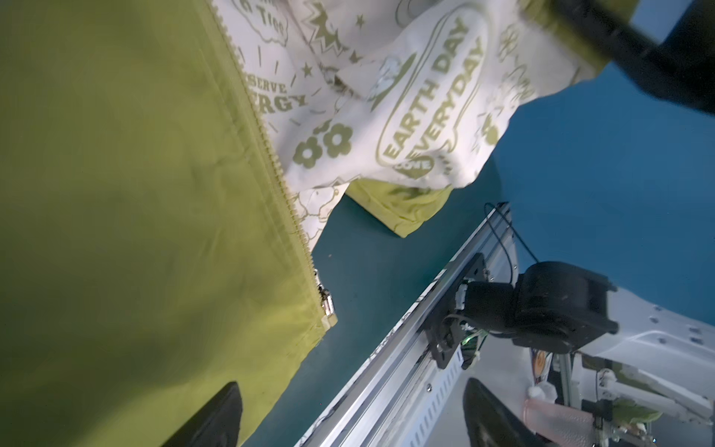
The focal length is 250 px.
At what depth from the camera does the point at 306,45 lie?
0.168 metres

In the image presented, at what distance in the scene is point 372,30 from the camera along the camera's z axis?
0.535 feet

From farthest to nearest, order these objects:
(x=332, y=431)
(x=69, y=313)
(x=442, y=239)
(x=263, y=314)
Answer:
(x=442, y=239) > (x=332, y=431) > (x=263, y=314) > (x=69, y=313)

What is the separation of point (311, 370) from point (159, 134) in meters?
0.169

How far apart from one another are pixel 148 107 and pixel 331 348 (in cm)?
18.4

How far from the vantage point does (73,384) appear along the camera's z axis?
102mm

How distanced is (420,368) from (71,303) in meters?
0.298

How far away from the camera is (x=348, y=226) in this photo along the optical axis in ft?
0.735

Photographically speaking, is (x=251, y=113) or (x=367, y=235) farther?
(x=367, y=235)

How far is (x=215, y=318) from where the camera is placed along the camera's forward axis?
136mm

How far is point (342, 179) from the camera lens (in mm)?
142

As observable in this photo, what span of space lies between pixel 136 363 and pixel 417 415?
0.277 meters

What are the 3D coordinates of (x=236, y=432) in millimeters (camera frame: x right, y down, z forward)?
(-39, 59, 84)

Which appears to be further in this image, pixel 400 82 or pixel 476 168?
pixel 476 168

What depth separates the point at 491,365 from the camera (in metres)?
0.451

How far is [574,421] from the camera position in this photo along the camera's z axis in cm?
6.3

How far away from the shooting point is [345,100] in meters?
0.137

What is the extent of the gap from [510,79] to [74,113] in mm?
205

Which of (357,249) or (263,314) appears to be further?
(357,249)

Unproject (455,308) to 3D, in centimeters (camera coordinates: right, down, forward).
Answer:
(14.0, 8.2, 34.1)

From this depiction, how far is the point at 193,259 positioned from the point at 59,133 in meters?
0.065

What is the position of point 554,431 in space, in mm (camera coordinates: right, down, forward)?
(56, 49, 70)

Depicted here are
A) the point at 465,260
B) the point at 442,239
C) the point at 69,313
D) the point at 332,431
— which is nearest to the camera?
the point at 69,313
